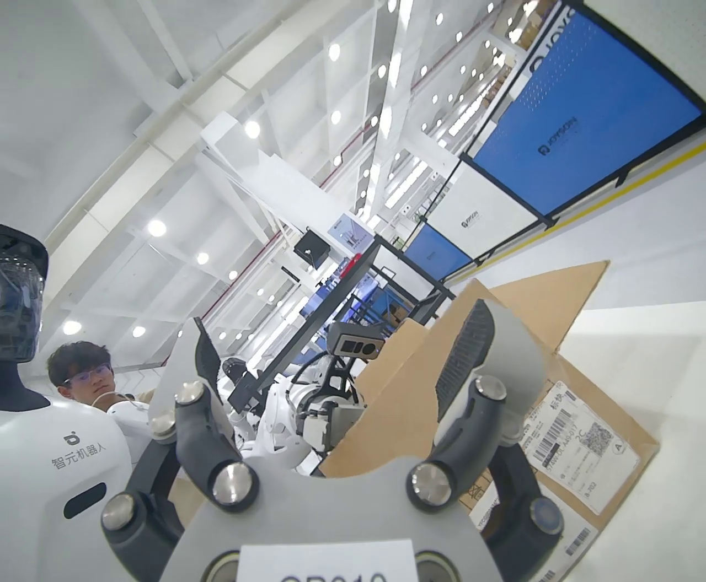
Question: Which lies at the greater depth: the printed label at 573,436 or the spot at 561,120?
Answer: The spot at 561,120

Question: How far into the scene is the spot at 627,199, counting from the camera?
Answer: Approximately 164 centimetres

Question: Need the closer of the spot at 607,70 and the spot at 494,418 to the camera.
Answer: The spot at 494,418

Question: From this vantage point, how far off is the spot at 629,233?
Answer: Approximately 142 centimetres

Question: How far does the camera sit from the spot at 540,43?
Answer: Approximately 155 centimetres

Question: How far does the camera sit from the spot at 95,505?
Answer: Approximately 32 centimetres

Question: How far off is the spot at 561,120 from the spot at 629,233?
Answer: Approximately 98 centimetres

